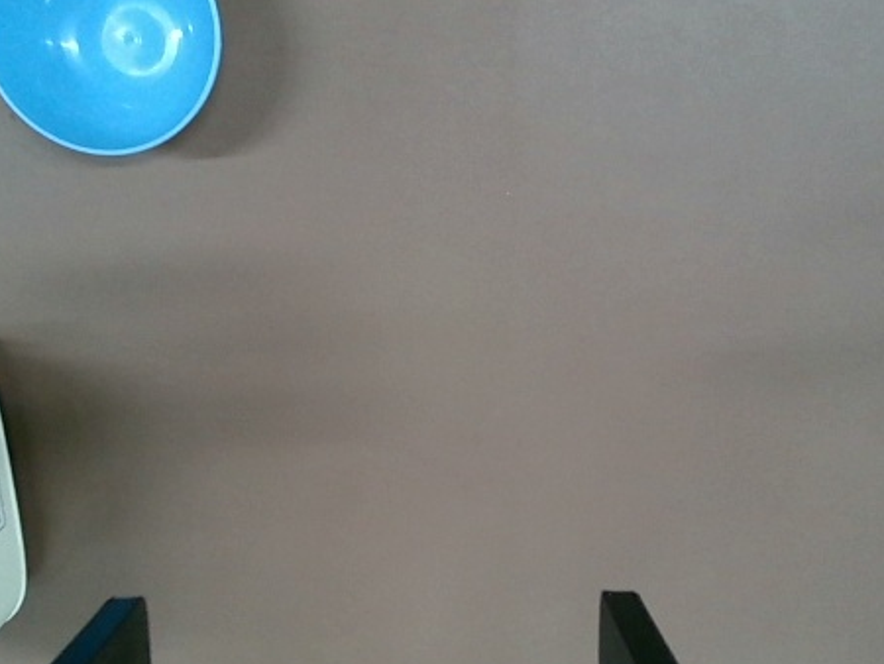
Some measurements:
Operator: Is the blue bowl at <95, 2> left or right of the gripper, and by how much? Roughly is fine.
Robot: 7 inches left.
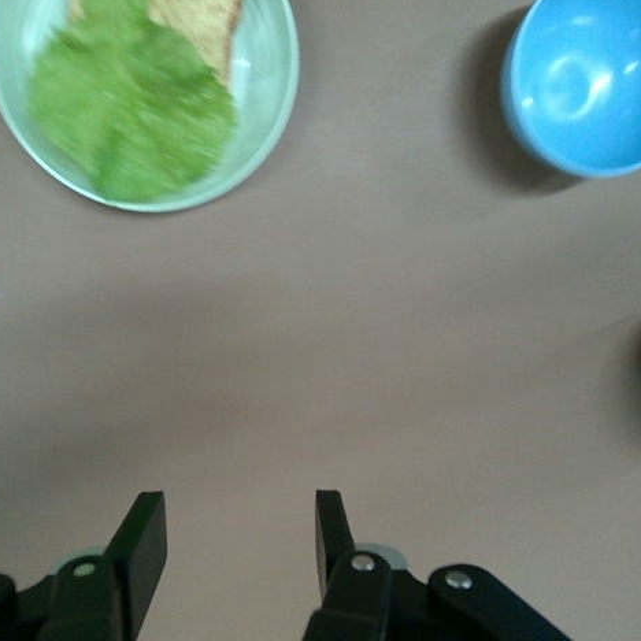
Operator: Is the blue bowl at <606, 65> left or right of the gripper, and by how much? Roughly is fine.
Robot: 10 inches right.
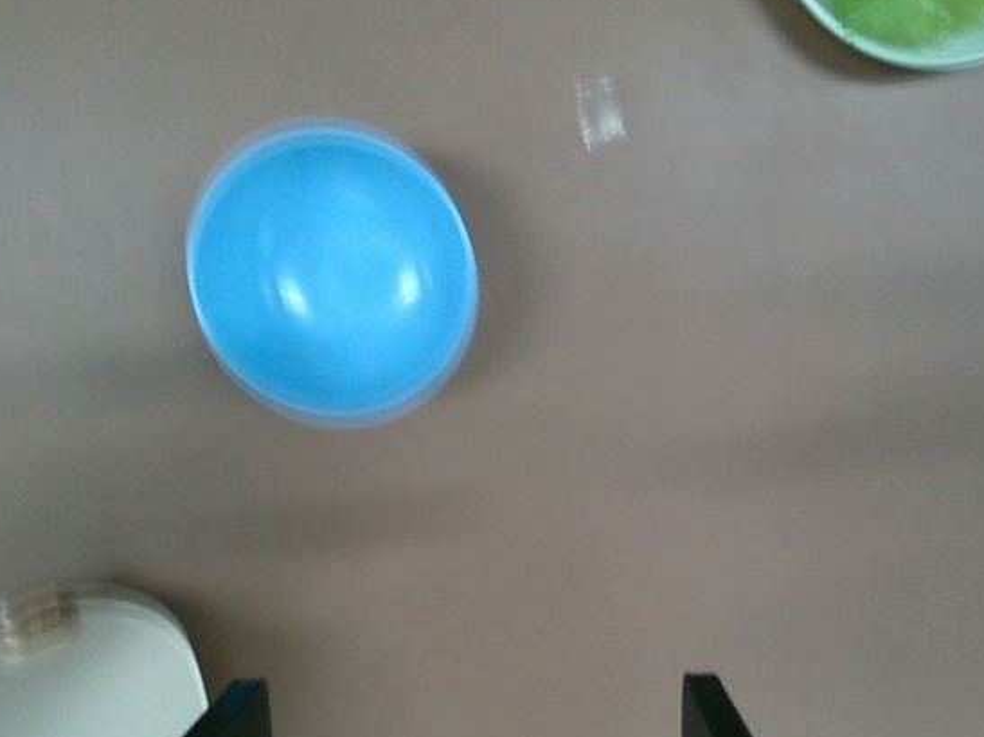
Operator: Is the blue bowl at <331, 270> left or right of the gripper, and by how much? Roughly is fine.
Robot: 4 inches left.
